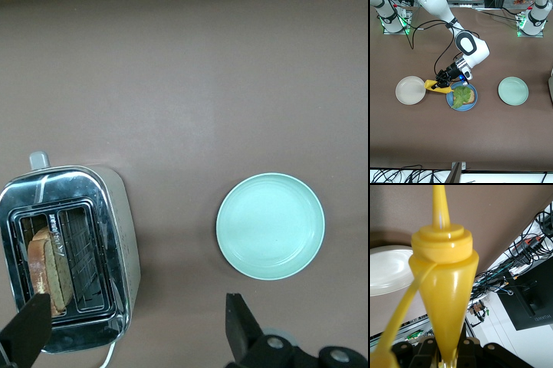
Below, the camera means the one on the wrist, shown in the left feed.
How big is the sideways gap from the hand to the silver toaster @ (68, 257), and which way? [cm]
Left by 11.2 centimetres
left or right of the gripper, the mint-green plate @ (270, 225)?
Right
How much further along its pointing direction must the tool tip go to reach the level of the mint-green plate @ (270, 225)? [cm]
39.0 centimetres
